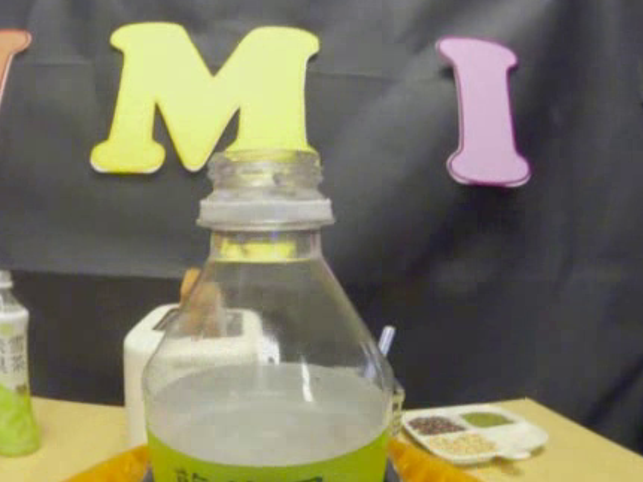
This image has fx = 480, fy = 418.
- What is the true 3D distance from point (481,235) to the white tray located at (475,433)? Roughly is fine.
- 15 inches
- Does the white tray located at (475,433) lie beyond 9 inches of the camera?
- yes
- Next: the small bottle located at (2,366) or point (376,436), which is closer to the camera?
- point (376,436)
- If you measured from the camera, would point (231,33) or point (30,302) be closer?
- point (30,302)
